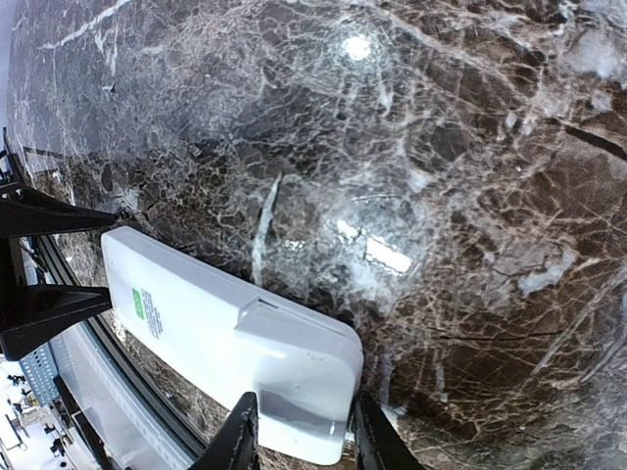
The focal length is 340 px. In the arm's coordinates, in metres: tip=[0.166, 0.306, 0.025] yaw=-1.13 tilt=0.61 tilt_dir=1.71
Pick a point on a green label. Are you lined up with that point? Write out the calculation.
Green label: pixel (135, 294)
Going straight down, the gripper lands at: (305, 406)
Error right in the picture: about -0.090 m
Error up in the picture: about 0.014 m
Picture right, in the arm's axes = (cos(yaw), sin(yaw)) = (cos(-1.13), sin(-1.13)) = (0.427, -0.904)
Picture up, in the arm's axes = (-sin(yaw), cos(yaw)) = (0.904, 0.427)
Move = error right * picture right + error up * picture up = -0.090 * (0.427, -0.904) + 0.014 * (0.904, 0.427) = (-0.026, 0.087) m
New position = tip + move = (0.166, 0.306) + (-0.026, 0.087) = (0.140, 0.393) m
Length of the move = sqrt((-0.026)^2 + 0.087^2) = 0.091 m
Lined up (within 0.02 m)? 0.091 >= 0.02, so no
